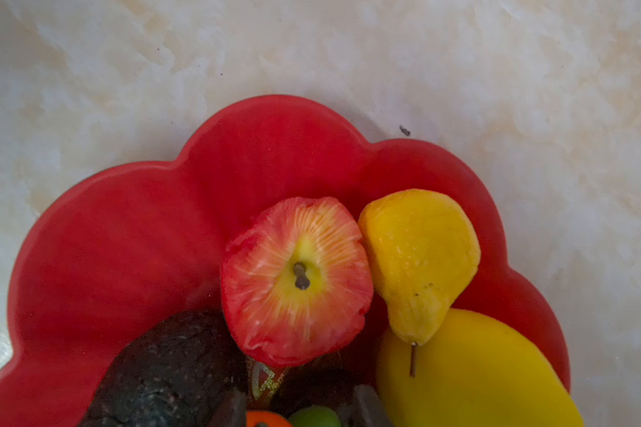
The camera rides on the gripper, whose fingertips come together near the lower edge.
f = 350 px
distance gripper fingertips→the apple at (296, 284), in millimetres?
44 mm

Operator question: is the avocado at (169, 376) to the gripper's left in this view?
Yes

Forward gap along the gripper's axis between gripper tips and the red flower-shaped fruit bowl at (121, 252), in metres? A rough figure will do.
0.06 m

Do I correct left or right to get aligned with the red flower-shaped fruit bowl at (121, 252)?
Left

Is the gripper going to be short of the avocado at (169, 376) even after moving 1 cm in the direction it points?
Yes

